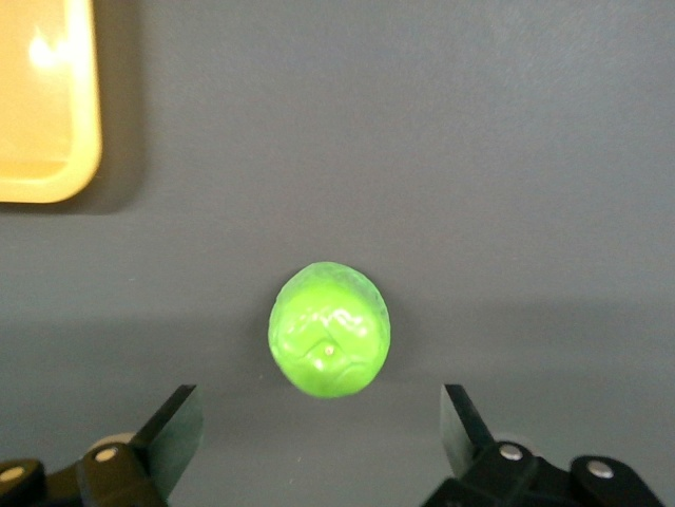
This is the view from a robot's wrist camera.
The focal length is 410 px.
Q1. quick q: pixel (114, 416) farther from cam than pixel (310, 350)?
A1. yep

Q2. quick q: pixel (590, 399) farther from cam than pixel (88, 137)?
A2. yep

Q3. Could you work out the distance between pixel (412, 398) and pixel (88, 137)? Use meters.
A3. 0.272 metres

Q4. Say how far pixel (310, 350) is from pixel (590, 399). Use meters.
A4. 0.225 metres

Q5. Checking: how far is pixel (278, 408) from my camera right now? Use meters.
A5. 0.294 metres

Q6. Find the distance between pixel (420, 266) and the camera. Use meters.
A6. 0.280 metres

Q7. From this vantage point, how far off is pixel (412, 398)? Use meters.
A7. 0.296 metres

